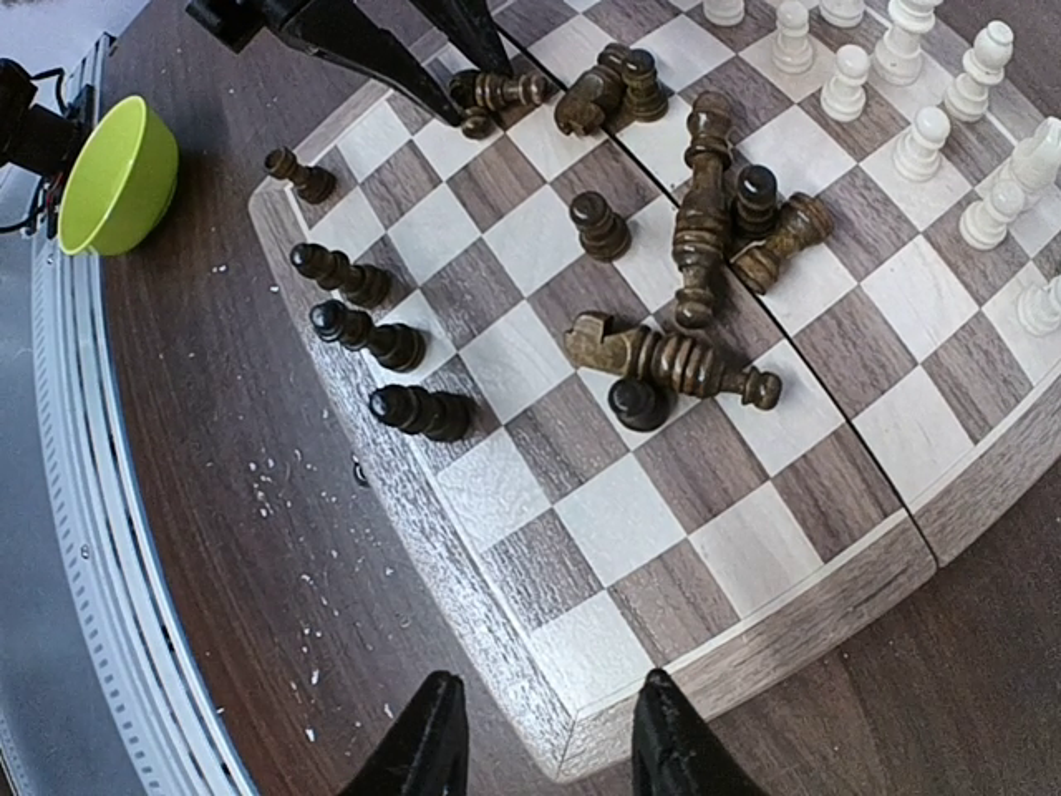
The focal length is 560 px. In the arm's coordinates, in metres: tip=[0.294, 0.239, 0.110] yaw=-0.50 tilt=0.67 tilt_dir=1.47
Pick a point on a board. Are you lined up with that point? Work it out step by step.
Board: pixel (717, 546)
Where the gripper would land if it went straight down: (619, 616)
Error right in the picture ~ 0.031 m
Error up in the picture ~ 0.021 m
Picture right, in the arm's axes = (cos(yaw), sin(yaw)) = (cos(-0.50), sin(-0.50)) = (0.878, -0.479)
Picture up, in the arm's axes = (-sin(yaw), cos(yaw)) = (0.479, 0.878)
Move = error right * picture right + error up * picture up = 0.031 * (0.878, -0.479) + 0.021 * (0.479, 0.878) = (0.037, 0.004) m
Target = tip + move = (0.294, 0.239) + (0.037, 0.004) = (0.331, 0.243) m
Length of the move = sqrt(0.037**2 + 0.004**2) = 0.037 m
Lined up (within 0.02 m)? 0.037 >= 0.02, so no
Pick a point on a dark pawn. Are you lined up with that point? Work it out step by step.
Dark pawn: pixel (440, 415)
Where the gripper would land if it went straight down: (619, 616)
Error right in the picture ~ -0.052 m
Error up in the picture ~ 0.063 m
Picture right, in the arm's axes = (cos(yaw), sin(yaw)) = (cos(-0.50), sin(-0.50)) = (0.878, -0.479)
Picture up, in the arm's axes = (-sin(yaw), cos(yaw)) = (0.479, 0.878)
Move = error right * picture right + error up * picture up = -0.052 * (0.878, -0.479) + 0.063 * (0.479, 0.878) = (-0.015, 0.080) m
Target = tip + move = (0.294, 0.239) + (-0.015, 0.080) = (0.279, 0.319) m
Length of the move = sqrt((-0.015)**2 + 0.080**2) = 0.081 m
Lined up (within 0.02 m)? 0.081 >= 0.02, so no
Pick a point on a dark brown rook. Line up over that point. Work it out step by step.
Dark brown rook: pixel (315, 183)
Where the gripper would land if it went straight down: (619, 616)
Error right in the picture ~ -0.118 m
Error up in the picture ~ 0.167 m
Picture right, in the arm's axes = (cos(yaw), sin(yaw)) = (cos(-0.50), sin(-0.50)) = (0.878, -0.479)
Picture up, in the arm's axes = (-sin(yaw), cos(yaw)) = (0.479, 0.878)
Move = error right * picture right + error up * picture up = -0.118 * (0.878, -0.479) + 0.167 * (0.479, 0.878) = (-0.024, 0.203) m
Target = tip + move = (0.294, 0.239) + (-0.024, 0.203) = (0.270, 0.442) m
Length of the move = sqrt((-0.024)**2 + 0.203**2) = 0.204 m
Lined up before the move (within 0.02 m)? 0.204 >= 0.02, so no
